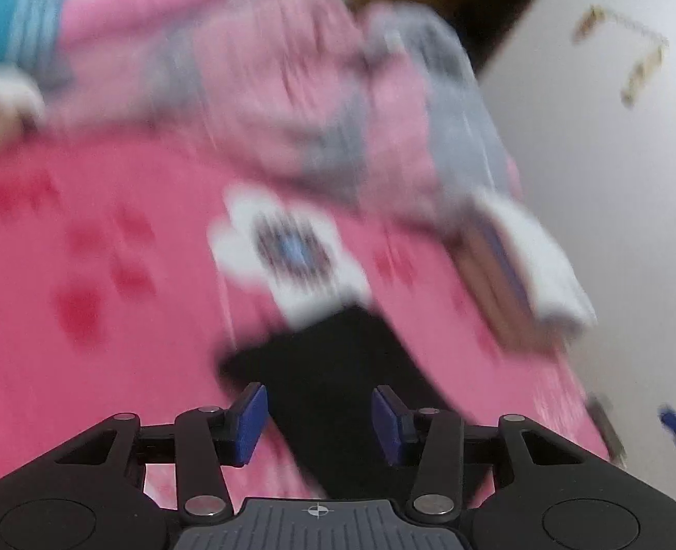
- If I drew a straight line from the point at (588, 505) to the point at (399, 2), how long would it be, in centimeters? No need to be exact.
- 265 centimeters
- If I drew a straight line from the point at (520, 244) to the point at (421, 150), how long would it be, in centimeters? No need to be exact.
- 26 centimeters
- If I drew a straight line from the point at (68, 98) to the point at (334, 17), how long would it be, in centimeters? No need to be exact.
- 53 centimeters
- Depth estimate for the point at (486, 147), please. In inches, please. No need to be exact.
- 32 inches
